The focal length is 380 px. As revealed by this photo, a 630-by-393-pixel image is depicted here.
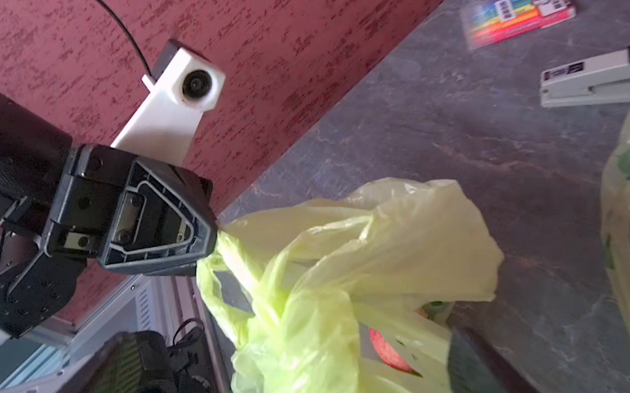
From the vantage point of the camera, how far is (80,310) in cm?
74.3

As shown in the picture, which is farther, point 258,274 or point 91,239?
point 91,239

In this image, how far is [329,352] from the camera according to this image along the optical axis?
0.495ft

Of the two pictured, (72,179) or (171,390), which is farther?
(171,390)

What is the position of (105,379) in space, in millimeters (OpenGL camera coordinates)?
(-43, -34, -80)

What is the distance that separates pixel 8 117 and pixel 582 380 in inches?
18.89

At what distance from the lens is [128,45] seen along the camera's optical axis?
1.699 feet

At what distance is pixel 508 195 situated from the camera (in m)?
0.456

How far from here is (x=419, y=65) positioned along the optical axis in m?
0.626

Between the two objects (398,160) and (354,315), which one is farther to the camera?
(398,160)

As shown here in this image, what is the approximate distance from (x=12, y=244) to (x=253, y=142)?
0.467 meters

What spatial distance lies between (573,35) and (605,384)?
1.282 feet

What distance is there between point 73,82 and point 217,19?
22.9cm

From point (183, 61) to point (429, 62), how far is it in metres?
0.488

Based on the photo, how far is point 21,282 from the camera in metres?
0.265

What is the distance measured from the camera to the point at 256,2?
1.860ft

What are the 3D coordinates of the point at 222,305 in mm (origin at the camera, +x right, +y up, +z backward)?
(-48, -50, -197)

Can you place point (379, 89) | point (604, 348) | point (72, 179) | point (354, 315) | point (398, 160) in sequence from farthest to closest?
1. point (379, 89)
2. point (398, 160)
3. point (604, 348)
4. point (72, 179)
5. point (354, 315)

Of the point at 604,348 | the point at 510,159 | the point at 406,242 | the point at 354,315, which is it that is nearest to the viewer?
the point at 354,315

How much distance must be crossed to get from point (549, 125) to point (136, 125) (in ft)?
1.507

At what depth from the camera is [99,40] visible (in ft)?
1.631

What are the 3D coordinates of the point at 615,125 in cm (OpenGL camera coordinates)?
(32.5, 7.6, -43.3)

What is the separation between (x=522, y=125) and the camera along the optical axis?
0.486 m
